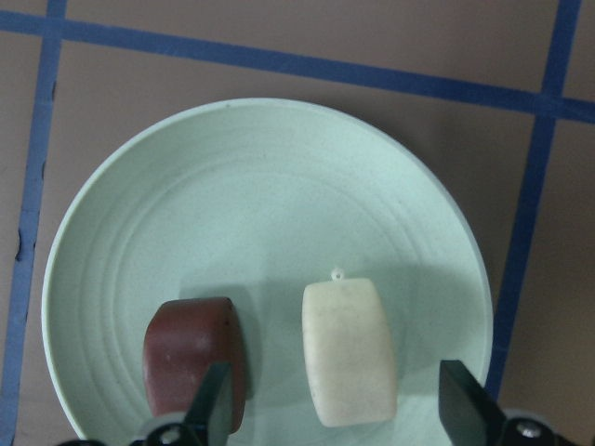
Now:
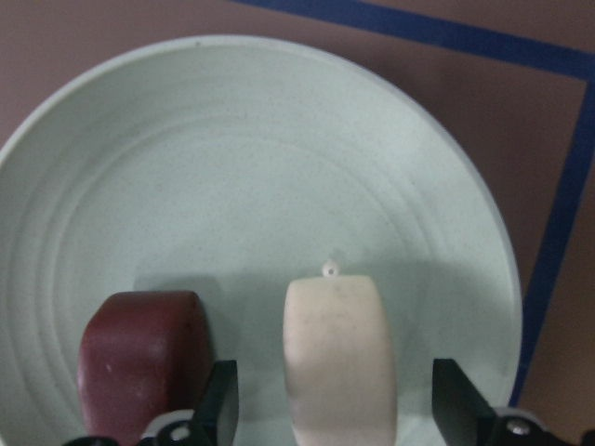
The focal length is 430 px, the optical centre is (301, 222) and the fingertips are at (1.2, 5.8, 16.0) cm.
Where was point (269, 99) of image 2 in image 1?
[282, 143]
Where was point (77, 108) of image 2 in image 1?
[135, 157]
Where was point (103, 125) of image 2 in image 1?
[154, 169]
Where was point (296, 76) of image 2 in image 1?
[302, 125]
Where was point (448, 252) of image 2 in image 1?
[432, 256]
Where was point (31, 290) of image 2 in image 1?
[97, 303]
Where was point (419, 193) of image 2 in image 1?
[405, 210]
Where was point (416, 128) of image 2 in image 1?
[398, 160]
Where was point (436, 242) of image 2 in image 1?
[422, 249]
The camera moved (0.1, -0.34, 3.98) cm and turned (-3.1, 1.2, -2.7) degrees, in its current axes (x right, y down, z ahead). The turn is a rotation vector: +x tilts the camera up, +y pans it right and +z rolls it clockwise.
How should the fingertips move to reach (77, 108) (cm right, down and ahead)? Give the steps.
In image 1: (135, 157)
Lens distortion: small
Without the rotation = (135, 157) rotated by (3.1, -1.2, 2.7) degrees = (127, 124)
Shift in x = 127 - 77 = 50 px
Pixels from centre = 127 - 301 = -174 px
Depth = (focal length * move right - pixels from centre * move ahead) / shift = (430 * 0.1 - (-174) * 3.98) / 50 = (43 - (-692.52)) / 50 = 735.52 / 50 = 14.7 cm
Right of the camera = (x - centre x) * depth / focal length = (77 - 301) * 14.7 / 430 = -7.7 cm
Down from the camera = (y - centre y) * depth / focal length = (108 - 222) * 14.7 / 430 = -3.9 cm
Offset = (right, down, depth) - fingertips = (-7.7, -3.9, 14.7) - (1.2, 5.8, 16.0) = (-8.9, -9.7, -1.3) cm
Is that point where the fingertips would close? no
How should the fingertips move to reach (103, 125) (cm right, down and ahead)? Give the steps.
In image 1: (154, 169)
Lens distortion: small
Without the rotation = (154, 169) rotated by (3.1, -1.2, 2.7) degrees = (146, 138)
Shift in x = 146 - 103 = 43 px
Pixels from centre = 146 - 301 = -155 px
Depth = (focal length * move right - pixels from centre * move ahead) / shift = (430 * 0.1 - (-155) * 3.98) / 43 = (43 - (-616.9)) / 43 = 659.9 / 43 = 15.3 cm
Right of the camera = (x - centre x) * depth / focal length = (103 - 301) * 15.3 / 430 = -7.0 cm
Down from the camera = (y - centre y) * depth / focal length = (125 - 222) * 15.3 / 430 = -3.5 cm
Offset = (right, down, depth) - fingertips = (-7.0, -3.5, 15.3) - (1.2, 5.8, 16.0) = (-8.2, -9.3, -0.7) cm
Is that point where the fingertips would close? no
